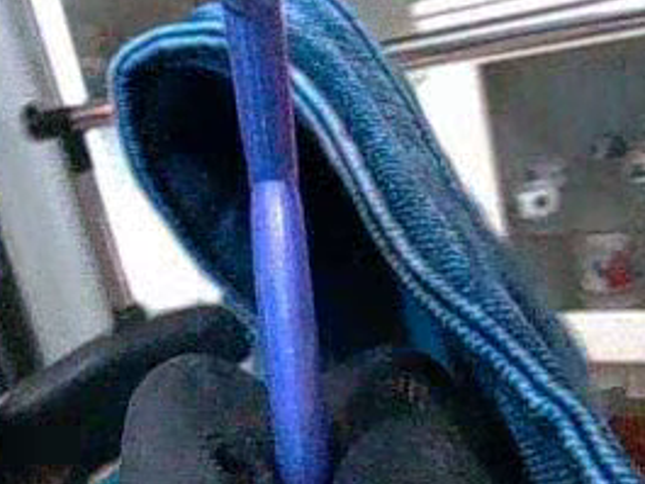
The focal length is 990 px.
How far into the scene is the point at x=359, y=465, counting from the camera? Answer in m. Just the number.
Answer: 0.072
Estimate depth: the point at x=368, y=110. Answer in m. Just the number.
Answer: 0.100
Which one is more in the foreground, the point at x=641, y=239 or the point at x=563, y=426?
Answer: point at x=563, y=426
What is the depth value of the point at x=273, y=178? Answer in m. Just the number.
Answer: 0.084
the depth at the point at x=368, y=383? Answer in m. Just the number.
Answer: 0.084
